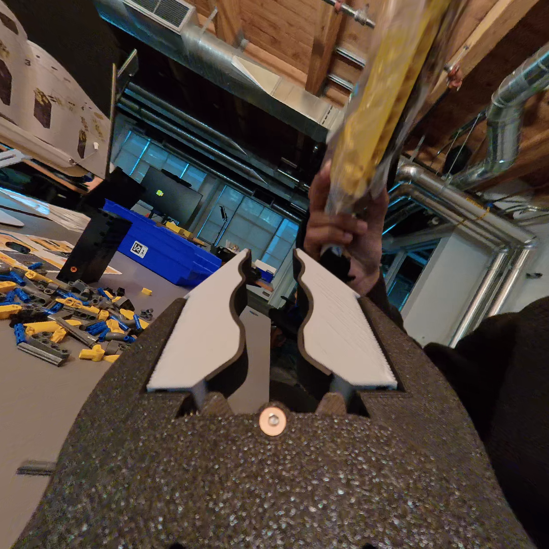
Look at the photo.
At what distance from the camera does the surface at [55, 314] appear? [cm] 21.6
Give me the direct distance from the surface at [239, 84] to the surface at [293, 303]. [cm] 263.5
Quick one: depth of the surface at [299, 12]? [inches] 96.6
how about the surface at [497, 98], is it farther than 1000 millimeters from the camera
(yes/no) Yes
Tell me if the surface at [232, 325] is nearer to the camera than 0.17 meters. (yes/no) Yes
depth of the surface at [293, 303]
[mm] 2783
